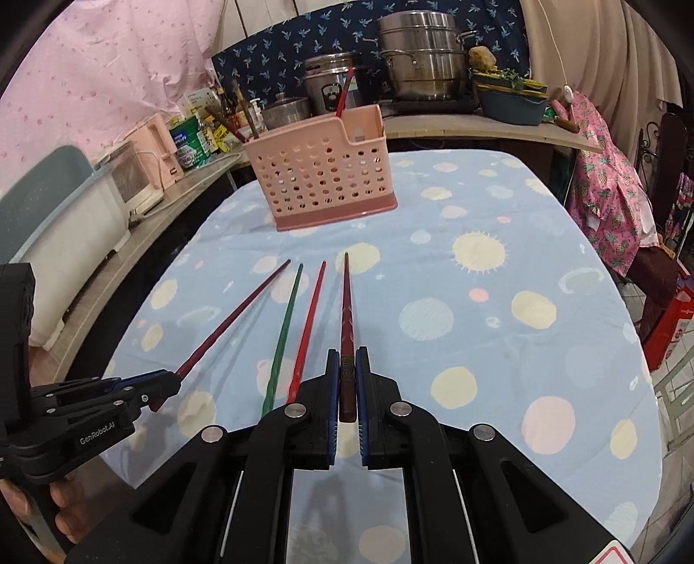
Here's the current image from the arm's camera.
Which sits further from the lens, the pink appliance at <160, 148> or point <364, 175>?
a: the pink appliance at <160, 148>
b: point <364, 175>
a
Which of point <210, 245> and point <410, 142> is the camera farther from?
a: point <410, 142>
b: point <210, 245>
a
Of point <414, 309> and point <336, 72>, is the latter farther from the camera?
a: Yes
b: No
a
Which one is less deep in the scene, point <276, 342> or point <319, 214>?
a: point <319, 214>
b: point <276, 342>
b
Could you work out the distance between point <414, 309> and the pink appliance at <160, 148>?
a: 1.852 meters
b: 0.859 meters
b
